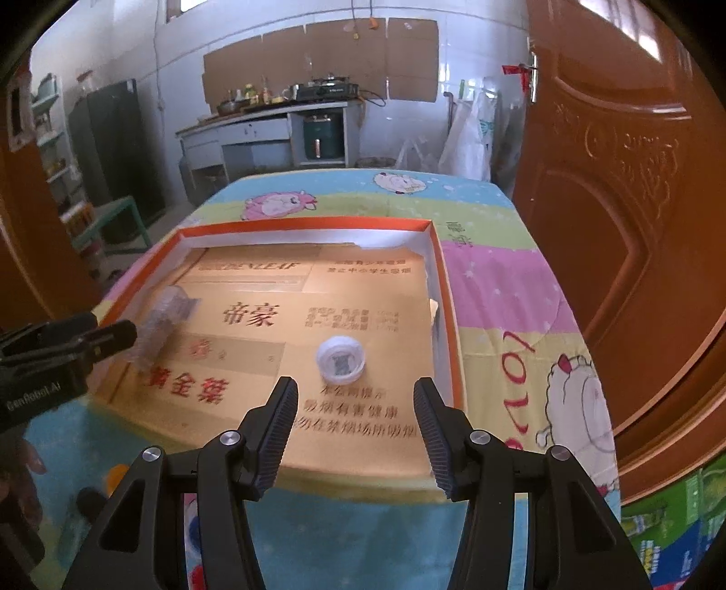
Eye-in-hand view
What distance separates the colourful cartoon cloth at (499, 282) from the camera?
1: 53 millimeters 2: 244 millimeters 3: 113 millimeters
2
What distance separates the shallow orange-rimmed box at (443, 282) from the camera?
1: 202 millimeters 2: 424 millimeters
1
What distance separates the small white round lid at (340, 361) from the camera?
1: 478 millimeters 2: 286 millimeters 3: 800 millimeters 4: 171 millimeters
4
What distance separates pixel (192, 466) from the camera?
1: 63 millimeters 2: 44 millimeters 3: 91 millimeters
1
What distance separates pixel (355, 183) from the camera?
1: 90 millimeters 2: 197 millimeters 3: 430 millimeters
3
What distance separates pixel (480, 210) from the camera?
1: 359 millimeters 2: 768 millimeters
1
What depth would a depth sensor at the camera report for pixel (451, 539)?
1: 103 millimeters 2: 49 millimeters
1
